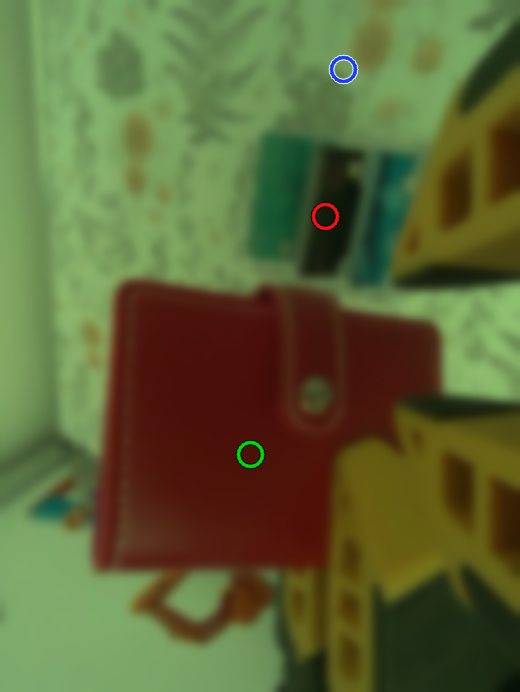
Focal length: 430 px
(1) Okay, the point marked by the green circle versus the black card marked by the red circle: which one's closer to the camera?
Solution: The point marked by the green circle.
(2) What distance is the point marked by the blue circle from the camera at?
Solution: 305 mm.
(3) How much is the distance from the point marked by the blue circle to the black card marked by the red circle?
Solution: 111 mm.
